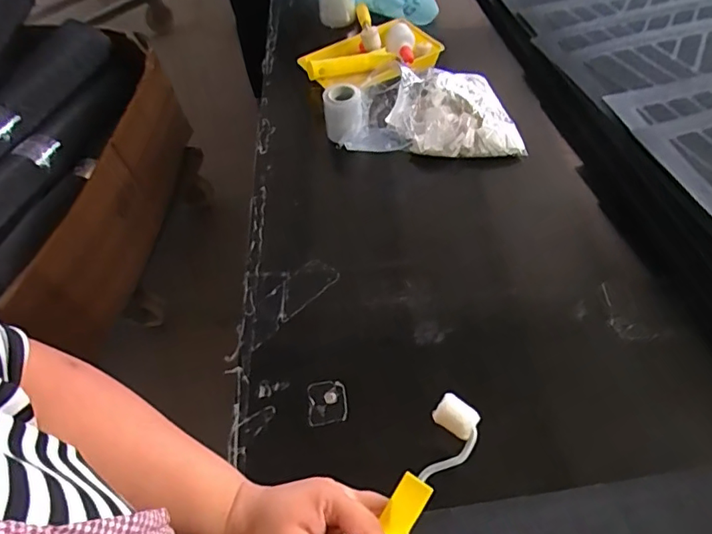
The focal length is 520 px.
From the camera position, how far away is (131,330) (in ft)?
4.96

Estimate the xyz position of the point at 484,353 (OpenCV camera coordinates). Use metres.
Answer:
(0.130, 0.088, 0.523)

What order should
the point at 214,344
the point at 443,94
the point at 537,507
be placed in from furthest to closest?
the point at 214,344 → the point at 443,94 → the point at 537,507

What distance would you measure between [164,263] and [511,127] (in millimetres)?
1322

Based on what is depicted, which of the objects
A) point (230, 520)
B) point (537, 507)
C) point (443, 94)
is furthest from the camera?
point (443, 94)

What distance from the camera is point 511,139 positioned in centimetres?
68.3

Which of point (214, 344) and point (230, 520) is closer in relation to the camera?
point (230, 520)

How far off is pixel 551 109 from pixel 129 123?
36.67 inches

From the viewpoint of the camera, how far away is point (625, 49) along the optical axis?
2.425 ft

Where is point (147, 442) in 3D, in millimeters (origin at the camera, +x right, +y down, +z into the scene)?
(-152, 128, 377)

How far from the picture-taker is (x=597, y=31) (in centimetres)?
77.7

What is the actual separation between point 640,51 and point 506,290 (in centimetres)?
44.2

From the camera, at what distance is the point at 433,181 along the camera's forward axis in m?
0.70

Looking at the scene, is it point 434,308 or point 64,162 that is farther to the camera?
point 64,162

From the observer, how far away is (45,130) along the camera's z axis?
47.69 inches

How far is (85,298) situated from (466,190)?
922mm

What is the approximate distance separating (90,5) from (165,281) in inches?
49.31

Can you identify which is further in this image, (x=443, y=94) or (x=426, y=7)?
(x=426, y=7)

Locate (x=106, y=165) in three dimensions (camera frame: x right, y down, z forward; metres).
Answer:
(-0.570, -0.231, 1.180)

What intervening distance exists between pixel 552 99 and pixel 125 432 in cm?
69.3

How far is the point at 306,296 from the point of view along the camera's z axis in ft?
1.88

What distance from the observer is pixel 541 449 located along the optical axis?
0.48m

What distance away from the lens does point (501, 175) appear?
26.20 inches
